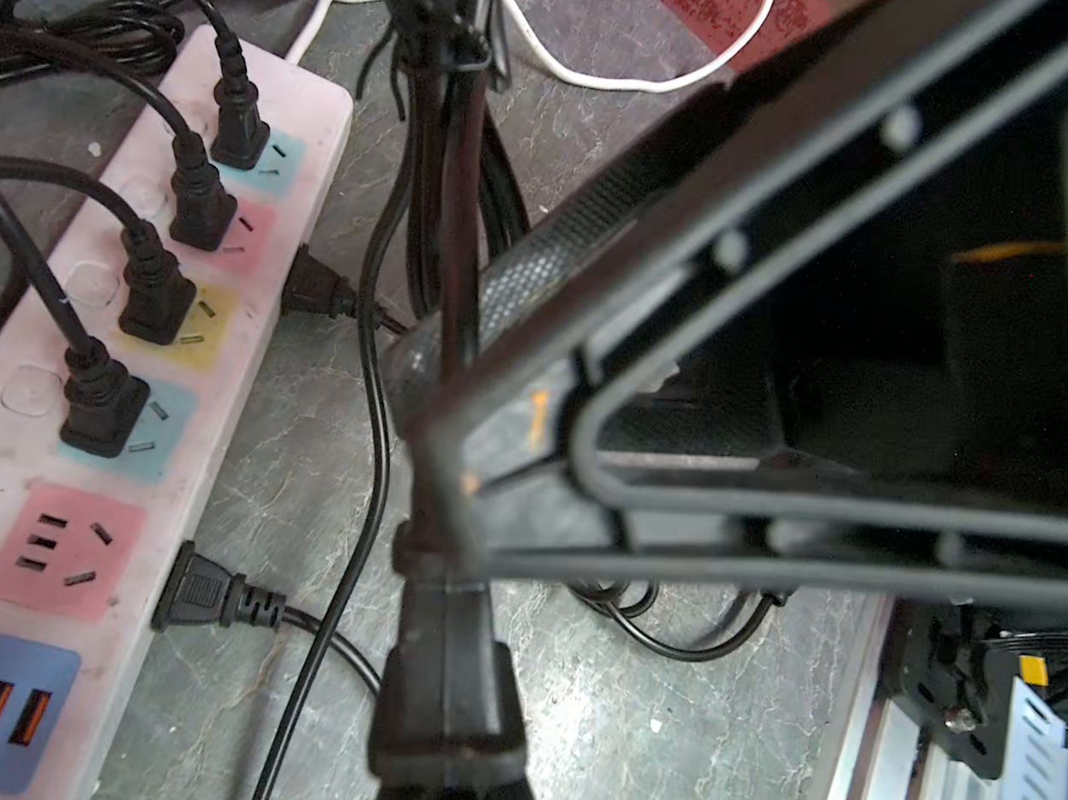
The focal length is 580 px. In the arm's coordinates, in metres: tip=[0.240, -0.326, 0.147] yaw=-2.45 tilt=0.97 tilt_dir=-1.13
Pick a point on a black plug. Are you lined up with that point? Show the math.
Black plug: at (159, 289)
Where the gripper would land if lowered vertically: (330, 717)
Offset right in the image ≈ -0.076 m
Offset up in the image ≈ 0.121 m
Image right, in the arm's axes = (cos(yaw), sin(yaw)) = (cos(-2.45), sin(-2.45)) = (-0.770, -0.638)
Image up, in the arm's axes = (-sin(yaw), cos(yaw)) = (0.638, -0.770)
Move = offset right × image right + offset up × image up = -0.076 × (-0.770, -0.638) + 0.121 × (0.638, -0.770) = (0.136, -0.045) m
Goal = tip + move = (0.240, -0.326) + (0.136, -0.045) = (0.376, -0.371) m
Distance to move = √(0.136² + (-0.045)²) = 0.143 m
Lined up (within 0.02 m)? 0.143 ≥ 0.02, so no
